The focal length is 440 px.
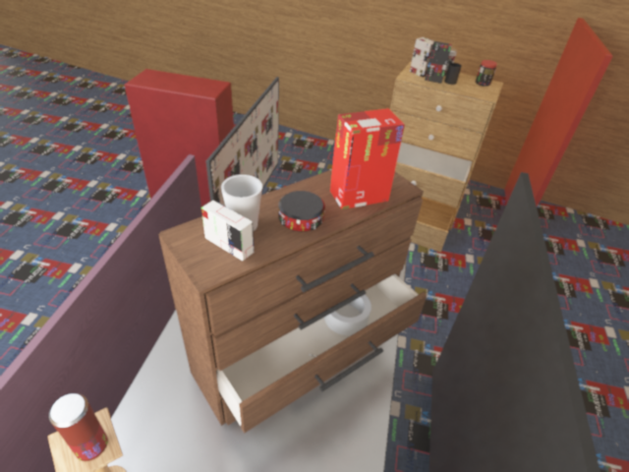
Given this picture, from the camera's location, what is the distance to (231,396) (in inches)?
32.85

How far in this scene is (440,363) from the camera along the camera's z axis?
184.8 cm

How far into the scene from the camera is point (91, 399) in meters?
1.180

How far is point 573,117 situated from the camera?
2147mm

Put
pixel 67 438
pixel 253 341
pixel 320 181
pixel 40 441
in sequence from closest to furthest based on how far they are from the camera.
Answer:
pixel 67 438 → pixel 253 341 → pixel 320 181 → pixel 40 441

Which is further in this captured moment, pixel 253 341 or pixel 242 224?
pixel 253 341

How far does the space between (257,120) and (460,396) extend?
3.542 feet

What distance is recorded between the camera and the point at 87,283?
106.5 centimetres

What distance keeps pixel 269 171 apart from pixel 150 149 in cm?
82.3

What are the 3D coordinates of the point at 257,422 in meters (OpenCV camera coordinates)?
(-0.111, 0.359, 0.857)

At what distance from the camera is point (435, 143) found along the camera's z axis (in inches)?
95.45

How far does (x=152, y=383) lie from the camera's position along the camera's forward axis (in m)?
1.042

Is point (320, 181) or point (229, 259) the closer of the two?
point (229, 259)

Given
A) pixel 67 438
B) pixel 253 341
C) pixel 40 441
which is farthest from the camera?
pixel 40 441

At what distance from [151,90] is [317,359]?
1460mm

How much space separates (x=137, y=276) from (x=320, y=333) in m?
0.596

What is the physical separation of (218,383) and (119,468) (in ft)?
0.862

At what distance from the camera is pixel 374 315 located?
1083 millimetres

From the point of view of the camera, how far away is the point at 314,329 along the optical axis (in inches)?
40.93

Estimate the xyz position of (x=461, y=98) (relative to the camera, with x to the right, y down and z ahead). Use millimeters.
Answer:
(736, -687, 2227)

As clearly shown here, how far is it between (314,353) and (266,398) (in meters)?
0.195

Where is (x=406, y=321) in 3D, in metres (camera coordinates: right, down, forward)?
(0.213, 0.197, 1.030)
